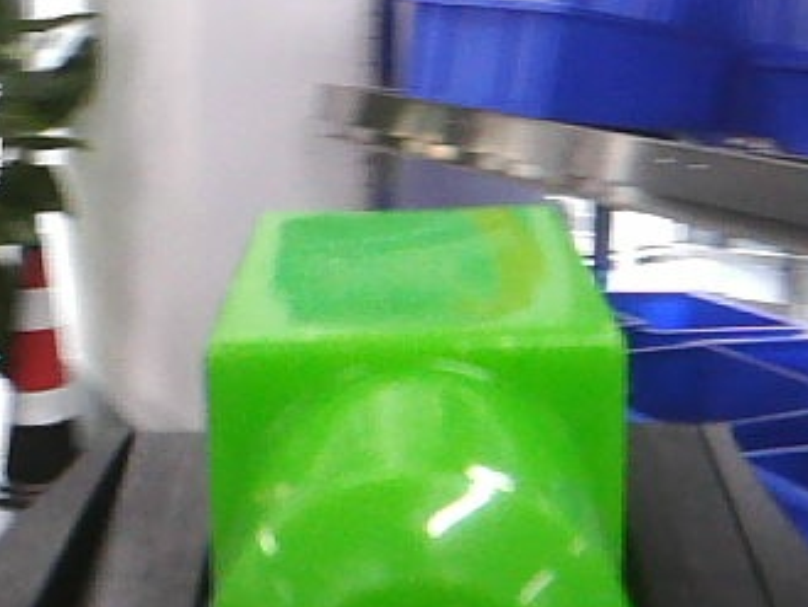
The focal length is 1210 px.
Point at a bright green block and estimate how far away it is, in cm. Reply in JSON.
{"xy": [418, 463], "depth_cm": 7.8}
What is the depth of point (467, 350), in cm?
8.7
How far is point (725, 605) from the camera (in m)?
0.085
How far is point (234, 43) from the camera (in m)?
2.678
